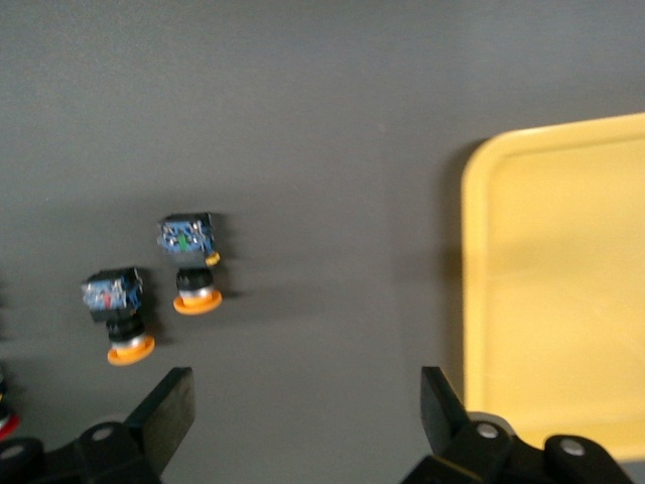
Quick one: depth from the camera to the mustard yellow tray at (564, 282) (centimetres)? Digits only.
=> 33.9
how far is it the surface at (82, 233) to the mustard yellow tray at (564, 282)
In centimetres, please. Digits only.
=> 42.1
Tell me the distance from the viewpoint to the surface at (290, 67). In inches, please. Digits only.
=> 11.1
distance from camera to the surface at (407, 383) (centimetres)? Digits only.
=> 38.5
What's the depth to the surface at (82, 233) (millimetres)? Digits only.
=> 332
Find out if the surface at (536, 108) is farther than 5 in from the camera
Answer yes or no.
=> yes
